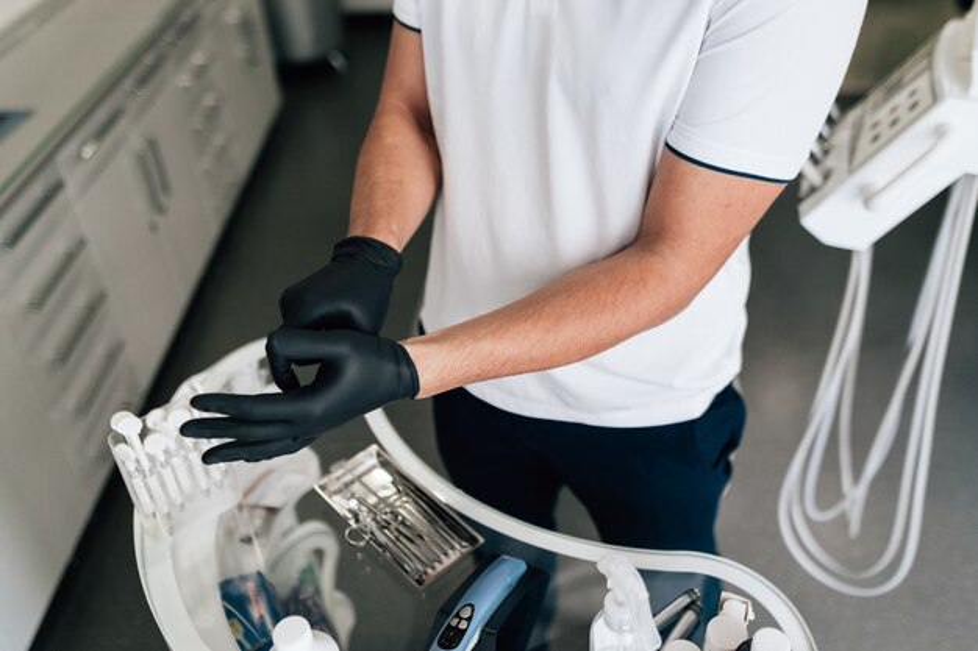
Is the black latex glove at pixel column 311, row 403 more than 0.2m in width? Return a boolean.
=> false
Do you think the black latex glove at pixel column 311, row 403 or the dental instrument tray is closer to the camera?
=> the black latex glove
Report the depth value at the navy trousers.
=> roughly 1.42m
